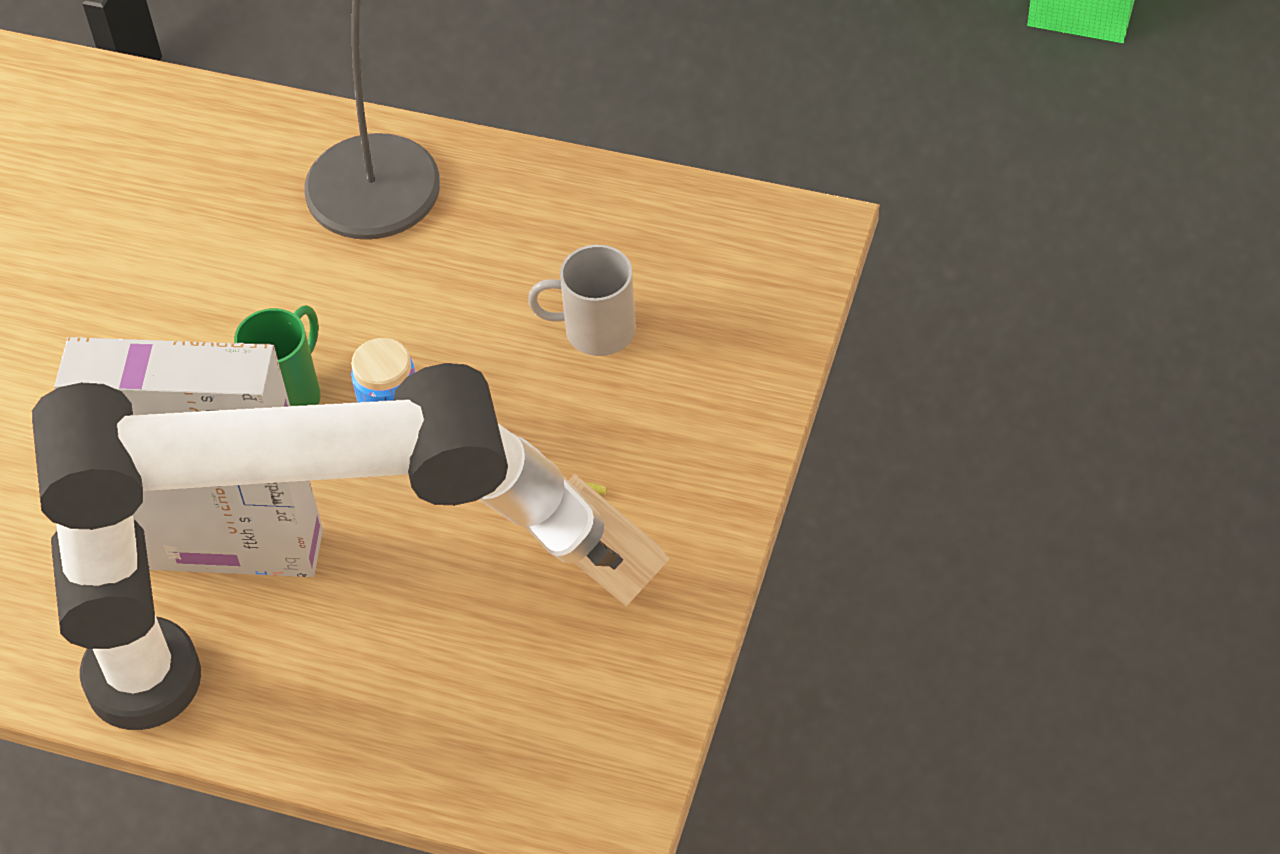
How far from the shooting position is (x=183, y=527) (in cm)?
236.3

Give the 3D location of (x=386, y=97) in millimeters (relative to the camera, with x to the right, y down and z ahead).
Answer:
(-422, -548, 3971)

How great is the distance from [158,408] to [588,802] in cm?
54.6

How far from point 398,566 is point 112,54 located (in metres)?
0.83

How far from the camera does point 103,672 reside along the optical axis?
7.547 feet

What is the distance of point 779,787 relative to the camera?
3.20m

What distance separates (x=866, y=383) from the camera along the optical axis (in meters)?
3.58

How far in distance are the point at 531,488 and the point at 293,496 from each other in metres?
0.27

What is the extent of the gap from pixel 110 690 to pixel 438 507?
1.253 ft

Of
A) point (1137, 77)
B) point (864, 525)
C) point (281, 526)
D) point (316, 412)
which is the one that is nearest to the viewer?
point (316, 412)

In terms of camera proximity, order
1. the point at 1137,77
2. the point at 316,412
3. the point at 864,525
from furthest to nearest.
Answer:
the point at 1137,77, the point at 864,525, the point at 316,412

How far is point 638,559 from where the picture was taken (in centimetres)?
234.1

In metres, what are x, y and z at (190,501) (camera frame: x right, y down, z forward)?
(-0.438, 0.073, 2.323)

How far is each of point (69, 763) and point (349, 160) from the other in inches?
40.66

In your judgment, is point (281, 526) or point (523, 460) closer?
point (523, 460)

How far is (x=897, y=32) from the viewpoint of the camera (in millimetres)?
4013

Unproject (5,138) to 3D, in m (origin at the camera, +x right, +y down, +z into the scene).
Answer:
(-0.743, -0.338, 2.796)

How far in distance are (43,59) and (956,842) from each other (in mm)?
1528

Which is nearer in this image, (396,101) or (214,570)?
(214,570)

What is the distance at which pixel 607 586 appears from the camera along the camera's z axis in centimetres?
234.1

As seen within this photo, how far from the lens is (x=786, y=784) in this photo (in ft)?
10.49

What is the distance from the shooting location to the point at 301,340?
8.082 feet
